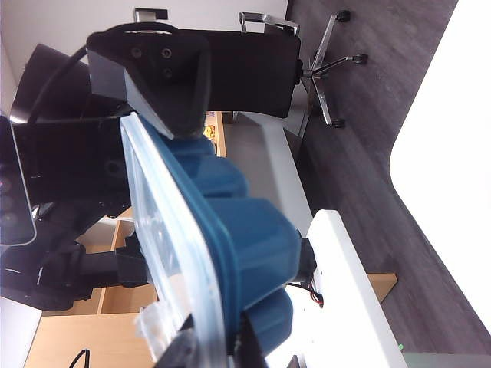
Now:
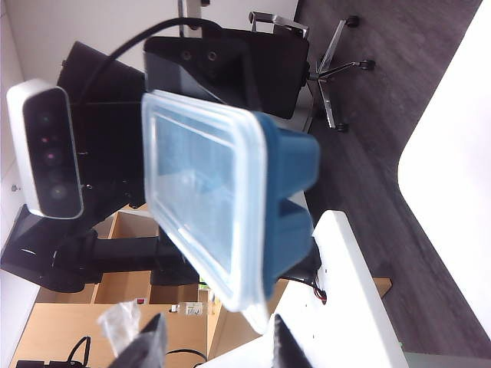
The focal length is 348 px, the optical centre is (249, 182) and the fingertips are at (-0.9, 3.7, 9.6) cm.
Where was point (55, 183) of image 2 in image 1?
[5, 210]
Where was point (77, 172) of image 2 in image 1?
[27, 198]
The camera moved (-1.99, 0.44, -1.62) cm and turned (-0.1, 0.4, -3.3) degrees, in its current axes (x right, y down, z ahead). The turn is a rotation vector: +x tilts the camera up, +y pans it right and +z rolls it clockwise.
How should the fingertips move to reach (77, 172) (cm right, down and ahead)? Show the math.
Same point in image 1: (27, 198)
Lens distortion: small
With the camera's turn undone = (27, 198) rotated by (0.1, -0.4, 3.3) degrees = (23, 185)
Parallax in x = 23 − 77 = -54 px
Pixels from centre = 23 − 249 = -226 px
Depth = (focal length × move right − pixels from centre × move ahead) ÷ parallax = (348 × (-1.99) − (-226) × (-1.62)) ÷ (-54) = (-692.52 − 366.12) ÷ (-54) = -1058.64 ÷ (-54) = 19.6 cm
Right of the camera = (x − centre x) × depth ÷ focal length = (77 − 249) × 19.6 ÷ 348 = -9.7 cm
Down from the camera = (y − centre y) × depth ÷ focal length = (172 − 182) × 19.6 ÷ 348 = -0.6 cm
Offset = (right, down, depth) − fingertips = (-9.7, -0.6, 19.6) − (-0.9, 3.7, 9.6) = (-8.8, -4.3, 10.0) cm
Between the fingers? no
